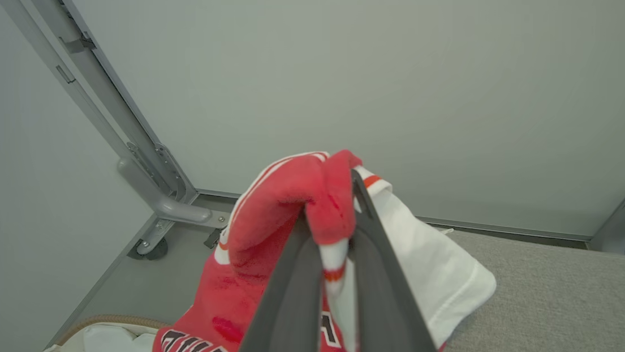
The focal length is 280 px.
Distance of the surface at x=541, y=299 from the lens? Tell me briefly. Along the camera's viewing axis, the surface at x=541, y=299 is 7.5 in out.
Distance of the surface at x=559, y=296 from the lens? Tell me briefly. Along the camera's viewing axis, the surface at x=559, y=296 is 7.4 in out.
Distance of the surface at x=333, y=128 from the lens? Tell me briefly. Along the camera's viewing axis, the surface at x=333, y=128 is 19.7 in out.
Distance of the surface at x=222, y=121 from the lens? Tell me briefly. Along the camera's viewing axis, the surface at x=222, y=121 is 22.9 in out.
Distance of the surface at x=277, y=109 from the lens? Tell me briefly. Along the camera's viewing axis, the surface at x=277, y=109 is 20.2 in out.
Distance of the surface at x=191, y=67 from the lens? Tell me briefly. Along the camera's viewing axis, the surface at x=191, y=67 is 20.1 in out.
